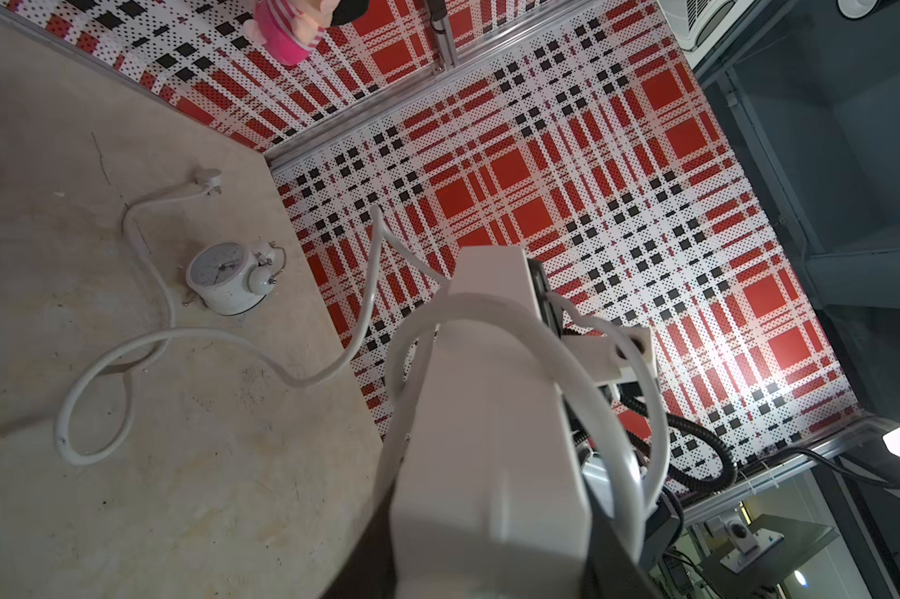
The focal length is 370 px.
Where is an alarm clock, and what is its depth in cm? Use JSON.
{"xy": [231, 276], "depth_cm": 44.8}
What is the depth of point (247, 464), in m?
0.44
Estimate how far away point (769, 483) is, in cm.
75.8
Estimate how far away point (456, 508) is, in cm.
6.4
